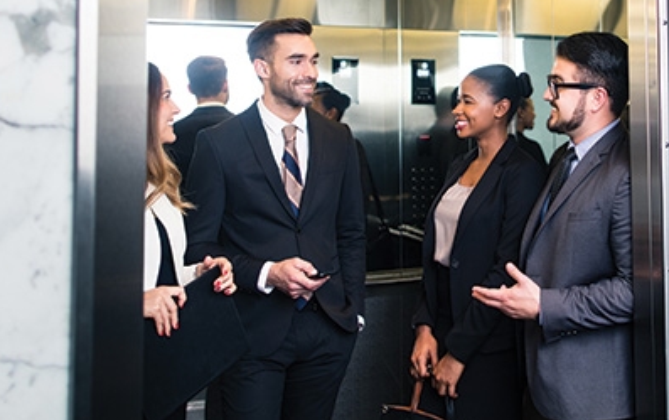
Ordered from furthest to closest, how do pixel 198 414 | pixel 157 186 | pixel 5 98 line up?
pixel 198 414 → pixel 157 186 → pixel 5 98

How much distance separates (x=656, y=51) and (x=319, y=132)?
142cm

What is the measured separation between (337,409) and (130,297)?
2.46 metres

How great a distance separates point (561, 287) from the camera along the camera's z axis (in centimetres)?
252

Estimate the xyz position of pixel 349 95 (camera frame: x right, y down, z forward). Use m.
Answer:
(0.09, -0.69, 5.51)

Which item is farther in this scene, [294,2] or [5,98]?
[294,2]

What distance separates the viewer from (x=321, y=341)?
310cm

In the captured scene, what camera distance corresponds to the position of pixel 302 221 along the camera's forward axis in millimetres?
3133

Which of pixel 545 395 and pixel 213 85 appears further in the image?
pixel 213 85

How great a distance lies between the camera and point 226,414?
3079 millimetres

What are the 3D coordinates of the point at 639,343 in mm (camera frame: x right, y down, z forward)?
(773, 338, 2292)

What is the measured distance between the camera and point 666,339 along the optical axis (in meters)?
2.21

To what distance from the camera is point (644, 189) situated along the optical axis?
224 cm

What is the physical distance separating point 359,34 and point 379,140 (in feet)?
2.25

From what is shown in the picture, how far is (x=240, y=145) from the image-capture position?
10.3ft

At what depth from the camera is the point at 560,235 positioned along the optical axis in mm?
2559

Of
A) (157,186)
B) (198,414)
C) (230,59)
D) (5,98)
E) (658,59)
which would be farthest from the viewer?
(230,59)

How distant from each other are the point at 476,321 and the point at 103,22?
1.81 metres

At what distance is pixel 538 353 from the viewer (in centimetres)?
254

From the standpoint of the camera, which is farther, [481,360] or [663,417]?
[481,360]

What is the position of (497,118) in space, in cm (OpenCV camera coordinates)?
(62, -34, 343)

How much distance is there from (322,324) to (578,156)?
3.41 feet

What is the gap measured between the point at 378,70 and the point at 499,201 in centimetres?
256
